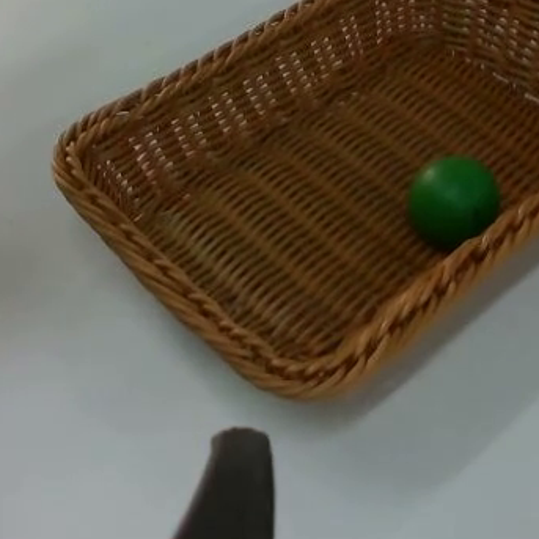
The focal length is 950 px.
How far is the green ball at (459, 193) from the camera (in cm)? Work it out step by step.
Actual size: about 4.6 cm
Edge pixels: (419, 234), (486, 167)
Apparent size = sqrt((486 - 419)^2 + (234 - 167)^2) = 95 px
Distance = focal length * actual size / apparent size = 950 * 4.6 / 95 = 46.0 cm
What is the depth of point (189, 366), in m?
0.46
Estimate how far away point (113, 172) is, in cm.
49.5
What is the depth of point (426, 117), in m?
0.56
